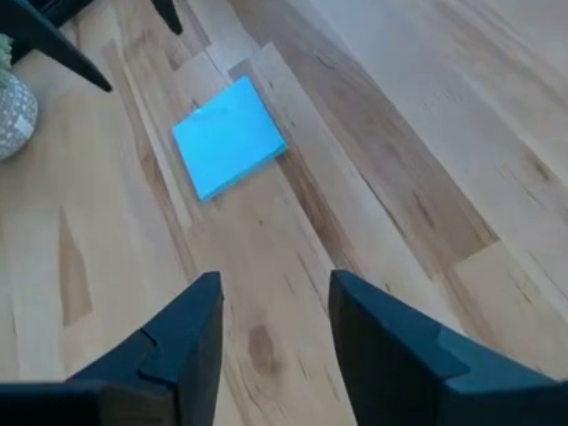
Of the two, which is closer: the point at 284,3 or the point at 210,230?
the point at 210,230

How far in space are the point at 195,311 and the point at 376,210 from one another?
221 millimetres

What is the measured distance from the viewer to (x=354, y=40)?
1.116 feet

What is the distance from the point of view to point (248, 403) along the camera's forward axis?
26.9 cm

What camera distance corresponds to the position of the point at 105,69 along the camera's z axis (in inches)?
17.10

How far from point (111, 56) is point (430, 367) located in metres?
0.459

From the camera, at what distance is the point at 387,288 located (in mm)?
268

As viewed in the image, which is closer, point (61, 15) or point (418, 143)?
point (418, 143)

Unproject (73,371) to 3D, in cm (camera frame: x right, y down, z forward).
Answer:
(-15.7, 11.8, 31.9)

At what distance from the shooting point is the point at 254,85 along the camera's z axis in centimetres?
35.8

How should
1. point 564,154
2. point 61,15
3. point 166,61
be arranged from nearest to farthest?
1. point 564,154
2. point 166,61
3. point 61,15

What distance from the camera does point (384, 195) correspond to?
0.289 m

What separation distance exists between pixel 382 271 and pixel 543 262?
0.082 m

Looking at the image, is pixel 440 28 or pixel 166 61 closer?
pixel 440 28

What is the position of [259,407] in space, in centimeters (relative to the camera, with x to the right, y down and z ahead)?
(-1.5, 11.6, 26.6)

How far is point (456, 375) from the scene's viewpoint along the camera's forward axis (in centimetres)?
6.2

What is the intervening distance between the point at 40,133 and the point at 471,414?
18.75 inches

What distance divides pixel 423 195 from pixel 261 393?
15.4cm

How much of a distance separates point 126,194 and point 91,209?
0.121 ft

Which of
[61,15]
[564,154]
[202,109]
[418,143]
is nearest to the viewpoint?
[564,154]

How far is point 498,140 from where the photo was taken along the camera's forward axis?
279 millimetres

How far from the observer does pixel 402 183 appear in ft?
0.945

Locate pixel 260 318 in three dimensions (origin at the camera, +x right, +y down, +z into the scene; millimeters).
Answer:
(-16, 67, 286)
